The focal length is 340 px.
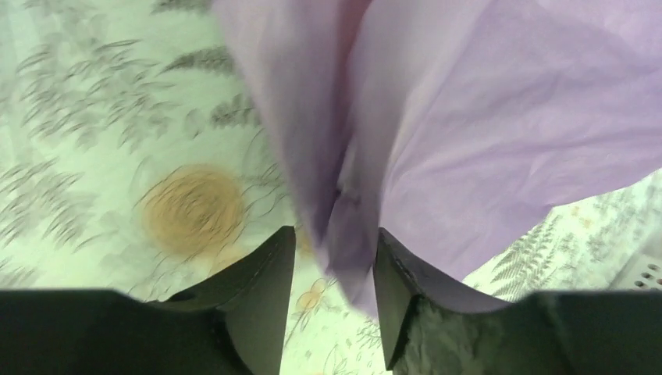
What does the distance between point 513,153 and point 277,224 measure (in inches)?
6.54

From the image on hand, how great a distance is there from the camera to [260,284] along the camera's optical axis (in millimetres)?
84

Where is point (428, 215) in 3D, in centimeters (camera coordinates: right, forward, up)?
(5.8, 20.6, -1.4)

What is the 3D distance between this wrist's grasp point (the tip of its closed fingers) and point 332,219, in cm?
2.1

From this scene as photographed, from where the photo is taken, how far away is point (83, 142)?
0.109 metres

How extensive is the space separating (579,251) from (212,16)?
40.3 centimetres

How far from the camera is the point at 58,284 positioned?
0.392 ft

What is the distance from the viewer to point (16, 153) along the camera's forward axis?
102mm

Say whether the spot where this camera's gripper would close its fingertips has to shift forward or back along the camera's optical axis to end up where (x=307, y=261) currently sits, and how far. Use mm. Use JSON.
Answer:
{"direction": "forward", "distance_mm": 24}

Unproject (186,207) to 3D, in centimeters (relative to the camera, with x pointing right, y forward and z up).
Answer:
(-5.8, 13.3, -0.6)

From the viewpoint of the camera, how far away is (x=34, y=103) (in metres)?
0.100

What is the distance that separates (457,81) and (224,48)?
123mm

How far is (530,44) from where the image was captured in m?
0.200

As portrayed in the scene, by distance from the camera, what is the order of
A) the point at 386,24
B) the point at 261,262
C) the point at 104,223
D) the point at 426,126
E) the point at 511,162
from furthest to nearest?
1. the point at 511,162
2. the point at 426,126
3. the point at 386,24
4. the point at 104,223
5. the point at 261,262

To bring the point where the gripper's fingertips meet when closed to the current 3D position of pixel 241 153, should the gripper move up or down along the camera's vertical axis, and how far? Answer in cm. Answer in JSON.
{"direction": "up", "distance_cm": 3.4}

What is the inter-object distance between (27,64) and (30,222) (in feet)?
0.163

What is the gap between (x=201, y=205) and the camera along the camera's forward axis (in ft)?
0.444

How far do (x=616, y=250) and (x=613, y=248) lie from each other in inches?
0.49

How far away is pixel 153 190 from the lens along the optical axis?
4.89 inches

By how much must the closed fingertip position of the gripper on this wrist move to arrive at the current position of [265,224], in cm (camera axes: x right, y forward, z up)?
(-3.1, 0.4, 0.3)

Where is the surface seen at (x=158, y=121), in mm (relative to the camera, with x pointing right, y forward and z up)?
(-62, 117, 24)

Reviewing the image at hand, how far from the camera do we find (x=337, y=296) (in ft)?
0.635

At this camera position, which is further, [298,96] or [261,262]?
[298,96]

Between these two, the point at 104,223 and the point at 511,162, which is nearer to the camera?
the point at 104,223

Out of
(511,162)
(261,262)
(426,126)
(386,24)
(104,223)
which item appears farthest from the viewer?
(511,162)

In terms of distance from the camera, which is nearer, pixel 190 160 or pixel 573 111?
pixel 190 160

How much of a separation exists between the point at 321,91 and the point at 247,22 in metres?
0.039
